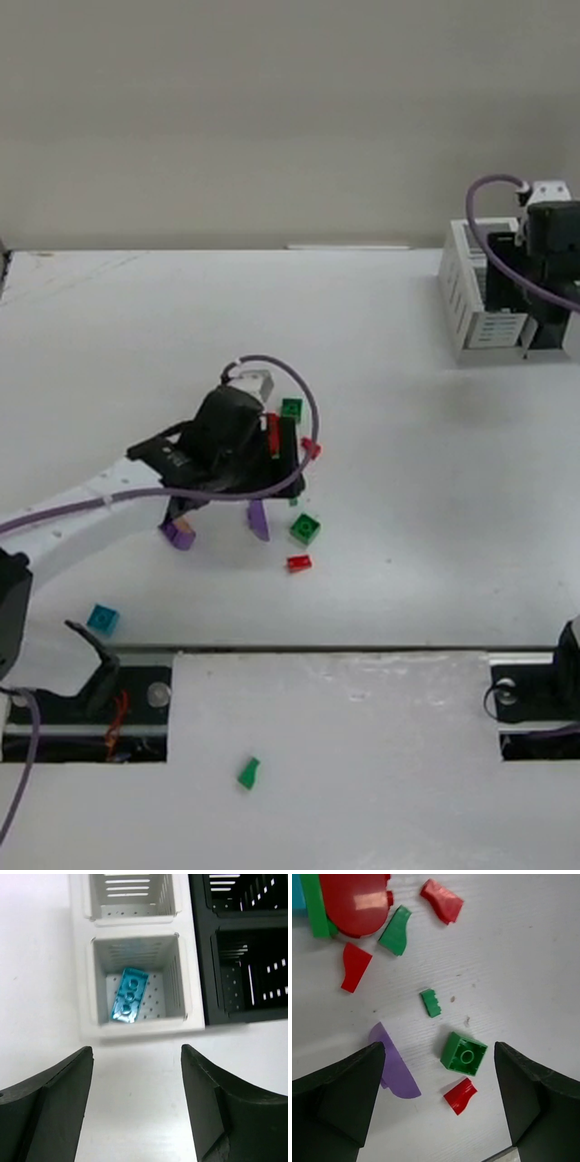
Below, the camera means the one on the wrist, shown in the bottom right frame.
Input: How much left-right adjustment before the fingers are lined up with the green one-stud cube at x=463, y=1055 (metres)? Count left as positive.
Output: -0.022
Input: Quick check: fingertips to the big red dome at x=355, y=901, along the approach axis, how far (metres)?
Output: 0.068
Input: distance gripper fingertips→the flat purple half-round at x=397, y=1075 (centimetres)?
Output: 5.4
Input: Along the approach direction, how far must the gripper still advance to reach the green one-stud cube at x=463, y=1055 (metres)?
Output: 0.034
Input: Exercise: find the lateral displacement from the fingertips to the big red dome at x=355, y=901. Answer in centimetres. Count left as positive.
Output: +5.0
